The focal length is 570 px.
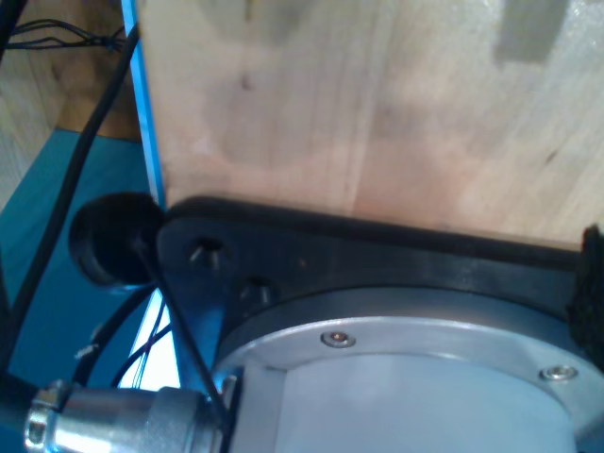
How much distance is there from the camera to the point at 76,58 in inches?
45.79

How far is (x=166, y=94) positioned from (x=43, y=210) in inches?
47.80

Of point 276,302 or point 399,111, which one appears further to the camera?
point 276,302

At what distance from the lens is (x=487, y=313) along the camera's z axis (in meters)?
0.128

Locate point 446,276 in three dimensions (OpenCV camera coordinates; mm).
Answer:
(32, 10, 127)

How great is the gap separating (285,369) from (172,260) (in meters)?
0.042

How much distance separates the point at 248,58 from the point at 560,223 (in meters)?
0.070

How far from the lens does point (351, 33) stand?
0.094m

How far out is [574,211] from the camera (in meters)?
0.115

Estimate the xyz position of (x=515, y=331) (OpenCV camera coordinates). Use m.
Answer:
(0.048, 0.023, 0.129)

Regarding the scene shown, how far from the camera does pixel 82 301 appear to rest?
41.24 inches

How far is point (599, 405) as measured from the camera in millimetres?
151

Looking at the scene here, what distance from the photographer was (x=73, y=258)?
5.32 inches

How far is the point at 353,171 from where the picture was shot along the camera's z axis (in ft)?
0.376

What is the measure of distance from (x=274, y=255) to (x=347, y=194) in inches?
0.89

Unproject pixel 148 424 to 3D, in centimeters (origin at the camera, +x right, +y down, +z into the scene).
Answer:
(-3.8, 4.9, 14.7)

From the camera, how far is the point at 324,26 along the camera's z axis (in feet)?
0.307

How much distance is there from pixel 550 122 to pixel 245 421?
0.097 meters
